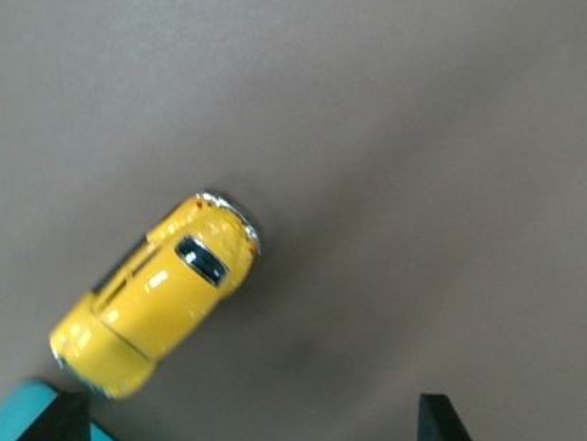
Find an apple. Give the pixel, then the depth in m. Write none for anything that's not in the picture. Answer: none
